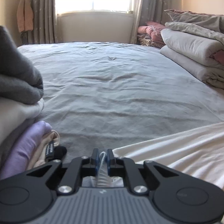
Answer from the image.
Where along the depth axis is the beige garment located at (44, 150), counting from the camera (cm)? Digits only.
13.6
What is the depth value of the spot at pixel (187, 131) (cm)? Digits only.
23.0
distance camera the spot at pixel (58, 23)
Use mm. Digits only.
1687
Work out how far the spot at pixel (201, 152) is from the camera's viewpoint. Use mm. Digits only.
187
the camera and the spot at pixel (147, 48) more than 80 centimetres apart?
yes
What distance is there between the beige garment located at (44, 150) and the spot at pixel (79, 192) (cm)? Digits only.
10.6
